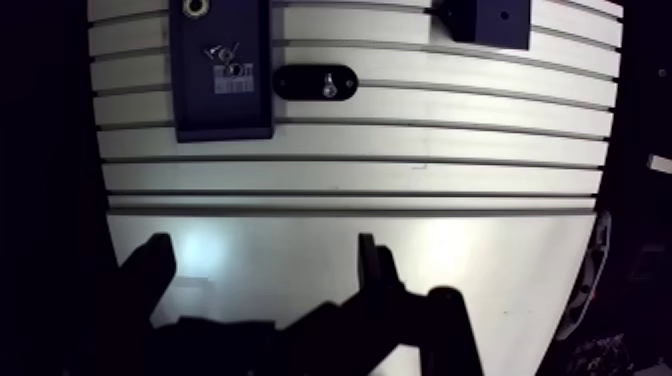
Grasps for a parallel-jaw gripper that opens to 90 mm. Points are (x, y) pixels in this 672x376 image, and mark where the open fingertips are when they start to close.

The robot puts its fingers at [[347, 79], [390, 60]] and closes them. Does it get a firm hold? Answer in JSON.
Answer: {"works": false, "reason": "misses"}

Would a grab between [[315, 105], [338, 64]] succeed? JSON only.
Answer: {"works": true}

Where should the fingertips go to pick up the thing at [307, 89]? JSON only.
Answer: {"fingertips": [[314, 62], [322, 110]]}

